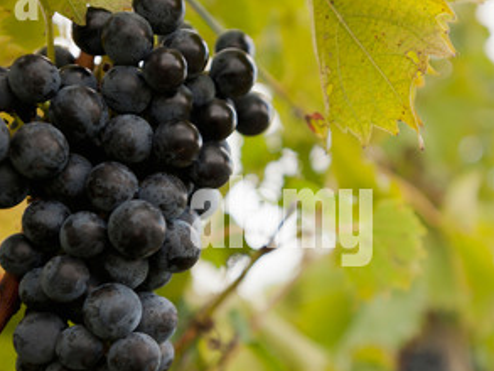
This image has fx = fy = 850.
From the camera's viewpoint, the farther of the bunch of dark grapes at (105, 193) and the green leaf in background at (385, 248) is the green leaf in background.
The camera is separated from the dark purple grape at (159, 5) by 28 cm.
